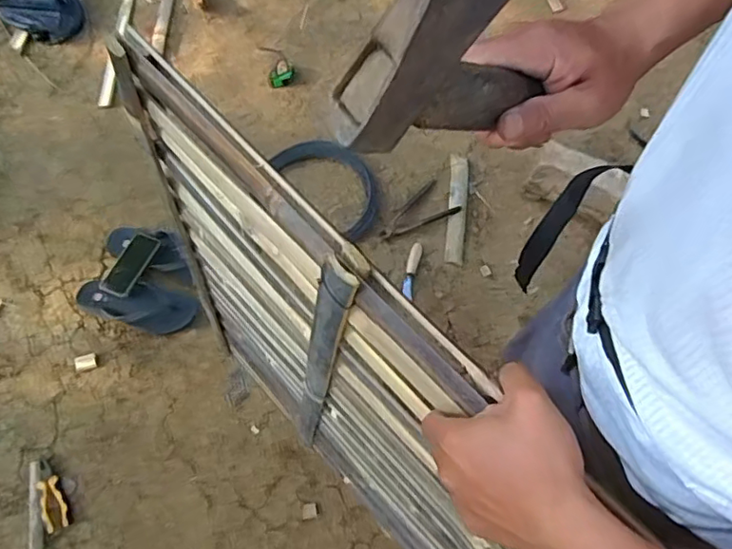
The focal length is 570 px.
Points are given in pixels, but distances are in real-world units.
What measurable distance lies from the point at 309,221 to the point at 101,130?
139.6cm

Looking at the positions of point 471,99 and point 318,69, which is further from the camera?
point 318,69

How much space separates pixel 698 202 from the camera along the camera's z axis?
267 mm

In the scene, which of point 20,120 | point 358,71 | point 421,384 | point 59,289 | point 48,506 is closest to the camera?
point 358,71

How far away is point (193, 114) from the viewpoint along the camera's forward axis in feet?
1.55

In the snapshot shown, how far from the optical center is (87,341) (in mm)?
1318

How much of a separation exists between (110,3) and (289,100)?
27.72 inches

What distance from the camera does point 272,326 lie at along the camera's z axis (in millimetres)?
717

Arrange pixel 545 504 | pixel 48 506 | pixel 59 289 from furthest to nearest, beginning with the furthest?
pixel 59 289 > pixel 48 506 > pixel 545 504

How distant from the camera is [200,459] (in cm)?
124.9

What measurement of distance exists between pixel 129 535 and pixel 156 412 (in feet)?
0.82

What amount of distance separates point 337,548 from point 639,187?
1.07 m

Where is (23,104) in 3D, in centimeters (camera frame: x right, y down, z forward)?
(-96.9, -48.2, 162.3)

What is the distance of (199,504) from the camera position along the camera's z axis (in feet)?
3.98

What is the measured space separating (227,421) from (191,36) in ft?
3.77

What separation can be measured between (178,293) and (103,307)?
0.551 feet

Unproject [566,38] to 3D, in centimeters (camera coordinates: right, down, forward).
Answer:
(11.8, -13.9, 33.8)

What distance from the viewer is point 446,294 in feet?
4.59

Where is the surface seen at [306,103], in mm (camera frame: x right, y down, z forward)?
(-164, -473, 1583)

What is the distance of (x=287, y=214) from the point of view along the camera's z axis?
440 mm

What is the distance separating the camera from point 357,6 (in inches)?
68.09

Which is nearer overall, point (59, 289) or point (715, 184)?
point (715, 184)

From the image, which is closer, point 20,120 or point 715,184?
point 715,184
